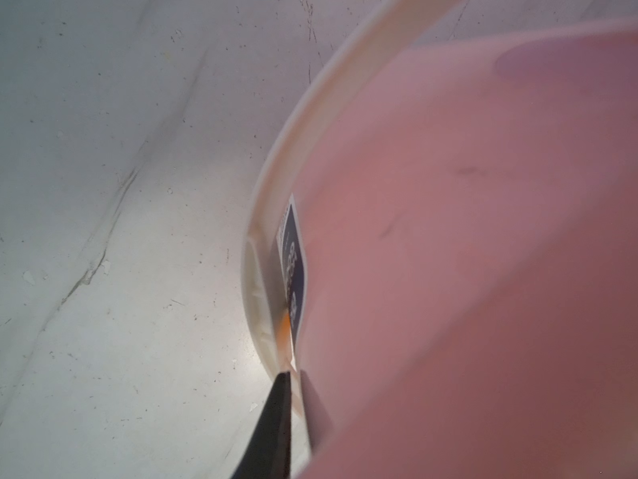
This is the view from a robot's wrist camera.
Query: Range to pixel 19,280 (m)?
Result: 0.205 m, roughly.
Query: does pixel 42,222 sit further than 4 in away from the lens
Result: Yes
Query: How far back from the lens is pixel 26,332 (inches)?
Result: That's 8.3 in.
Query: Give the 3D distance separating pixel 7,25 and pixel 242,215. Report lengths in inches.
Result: roughly 8.0 in
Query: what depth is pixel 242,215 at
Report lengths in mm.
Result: That's 231 mm.
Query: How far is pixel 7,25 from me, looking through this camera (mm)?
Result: I'd say 182 mm.
